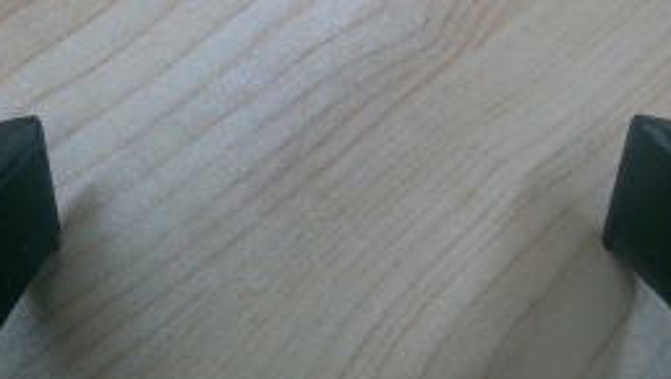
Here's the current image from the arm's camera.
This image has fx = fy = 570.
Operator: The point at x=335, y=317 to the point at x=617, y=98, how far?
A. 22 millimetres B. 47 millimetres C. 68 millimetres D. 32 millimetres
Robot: C
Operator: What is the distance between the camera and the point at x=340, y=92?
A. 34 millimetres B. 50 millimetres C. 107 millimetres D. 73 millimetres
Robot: C
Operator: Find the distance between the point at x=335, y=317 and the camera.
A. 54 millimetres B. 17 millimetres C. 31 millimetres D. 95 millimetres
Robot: D
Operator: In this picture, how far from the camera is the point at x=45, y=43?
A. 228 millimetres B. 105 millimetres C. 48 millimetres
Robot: B
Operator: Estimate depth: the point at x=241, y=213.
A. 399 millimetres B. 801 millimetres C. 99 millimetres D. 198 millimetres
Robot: C
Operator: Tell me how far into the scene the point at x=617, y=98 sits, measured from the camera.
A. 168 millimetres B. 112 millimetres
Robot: B
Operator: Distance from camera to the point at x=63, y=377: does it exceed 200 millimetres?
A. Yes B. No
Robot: B
